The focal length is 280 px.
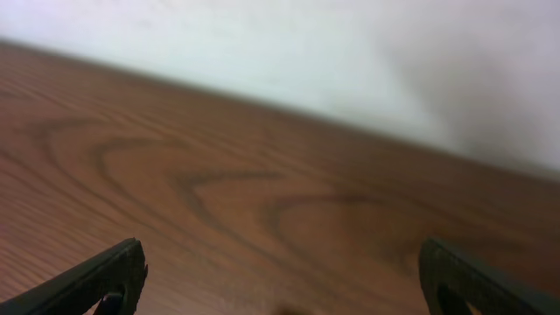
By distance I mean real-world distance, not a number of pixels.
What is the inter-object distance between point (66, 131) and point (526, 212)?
45.6 centimetres

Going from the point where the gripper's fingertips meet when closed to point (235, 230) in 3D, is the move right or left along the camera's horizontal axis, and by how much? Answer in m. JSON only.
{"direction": "left", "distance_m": 0.036}

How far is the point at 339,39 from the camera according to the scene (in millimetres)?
230

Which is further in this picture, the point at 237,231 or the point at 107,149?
the point at 107,149

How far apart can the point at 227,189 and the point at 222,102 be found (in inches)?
3.92

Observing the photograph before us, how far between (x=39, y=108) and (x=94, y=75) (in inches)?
2.88

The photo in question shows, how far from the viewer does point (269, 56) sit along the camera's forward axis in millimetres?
272

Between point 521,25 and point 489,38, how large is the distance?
0.62 inches

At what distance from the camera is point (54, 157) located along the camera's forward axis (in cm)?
30.3

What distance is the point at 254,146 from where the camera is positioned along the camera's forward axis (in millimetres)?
283

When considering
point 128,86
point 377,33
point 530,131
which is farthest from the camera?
point 128,86

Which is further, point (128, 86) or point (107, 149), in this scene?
point (128, 86)

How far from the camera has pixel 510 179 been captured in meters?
0.24

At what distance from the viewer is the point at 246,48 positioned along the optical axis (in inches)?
10.78

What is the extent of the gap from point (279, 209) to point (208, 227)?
65 mm

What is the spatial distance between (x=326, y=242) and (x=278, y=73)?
0.17 m

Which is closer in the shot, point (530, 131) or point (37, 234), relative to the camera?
point (530, 131)

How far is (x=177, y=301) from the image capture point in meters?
0.23

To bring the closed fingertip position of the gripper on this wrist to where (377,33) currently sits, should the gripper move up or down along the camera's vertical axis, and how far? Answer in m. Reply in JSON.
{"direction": "up", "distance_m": 0.127}

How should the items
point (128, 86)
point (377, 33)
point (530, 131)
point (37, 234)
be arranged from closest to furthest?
point (377, 33) → point (530, 131) → point (37, 234) → point (128, 86)

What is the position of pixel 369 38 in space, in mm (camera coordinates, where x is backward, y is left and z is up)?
(-219, -71, 91)

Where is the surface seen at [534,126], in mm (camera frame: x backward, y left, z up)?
(-231, -211, 25)

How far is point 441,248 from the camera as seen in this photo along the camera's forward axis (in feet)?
0.27

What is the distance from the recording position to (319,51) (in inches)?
9.70

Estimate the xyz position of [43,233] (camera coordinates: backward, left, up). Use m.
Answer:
(-0.268, 0.223, -0.073)

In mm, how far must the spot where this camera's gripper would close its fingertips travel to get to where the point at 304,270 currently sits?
149

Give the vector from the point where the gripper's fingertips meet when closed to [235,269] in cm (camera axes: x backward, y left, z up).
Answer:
(-14.1, 3.4, -6.0)
